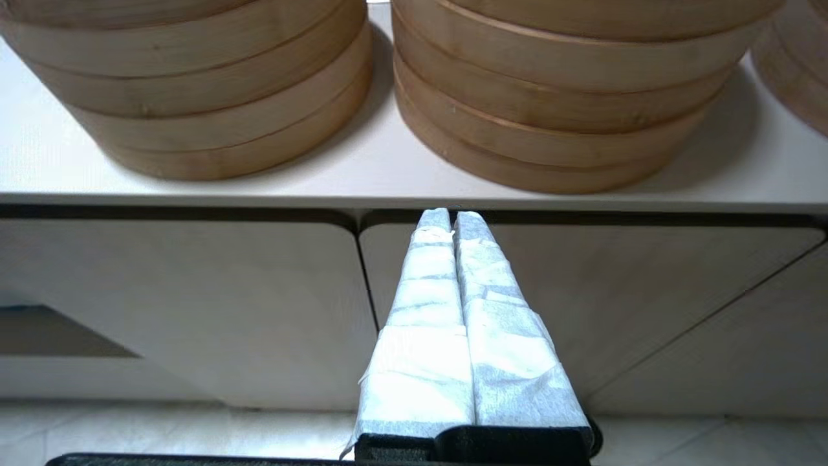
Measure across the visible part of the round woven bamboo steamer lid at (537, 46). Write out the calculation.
Actual size ~ 19.8 cm
Edges: (430, 39), (737, 60)
Apparent size = sqrt((737 - 430)**2 + (60 - 39)**2) = 308 px
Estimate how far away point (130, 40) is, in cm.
25.2
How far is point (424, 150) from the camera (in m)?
0.37
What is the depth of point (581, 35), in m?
0.23
